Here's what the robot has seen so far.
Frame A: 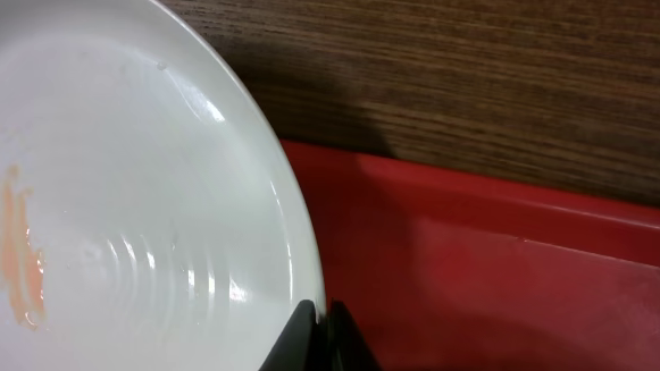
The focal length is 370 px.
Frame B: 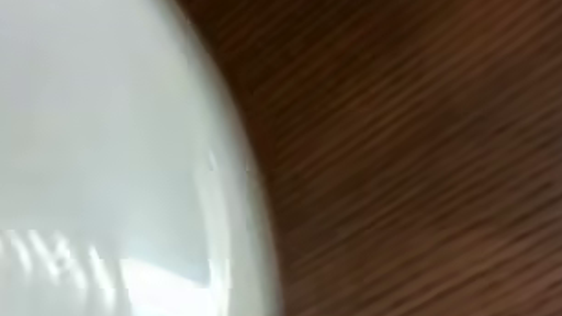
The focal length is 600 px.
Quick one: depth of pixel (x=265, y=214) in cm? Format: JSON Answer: {"estimate_cm": 13.8}
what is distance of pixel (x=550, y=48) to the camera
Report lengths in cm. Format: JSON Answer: {"estimate_cm": 12.7}
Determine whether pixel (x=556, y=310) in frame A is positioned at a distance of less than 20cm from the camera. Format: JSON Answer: {"estimate": true}
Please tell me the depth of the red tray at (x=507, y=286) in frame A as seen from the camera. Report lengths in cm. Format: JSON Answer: {"estimate_cm": 11.0}
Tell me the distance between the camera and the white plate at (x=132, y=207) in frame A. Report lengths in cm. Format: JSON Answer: {"estimate_cm": 11.4}
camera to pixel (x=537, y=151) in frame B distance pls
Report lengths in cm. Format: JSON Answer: {"estimate_cm": 13.1}
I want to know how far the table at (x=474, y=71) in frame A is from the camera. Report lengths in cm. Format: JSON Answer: {"estimate_cm": 11.1}
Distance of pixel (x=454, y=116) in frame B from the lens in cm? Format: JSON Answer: {"estimate_cm": 13.1}
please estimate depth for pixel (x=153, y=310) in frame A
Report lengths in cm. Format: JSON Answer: {"estimate_cm": 11.5}
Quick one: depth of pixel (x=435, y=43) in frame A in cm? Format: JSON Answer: {"estimate_cm": 11.3}
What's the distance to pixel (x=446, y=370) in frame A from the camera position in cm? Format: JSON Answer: {"estimate_cm": 11.4}
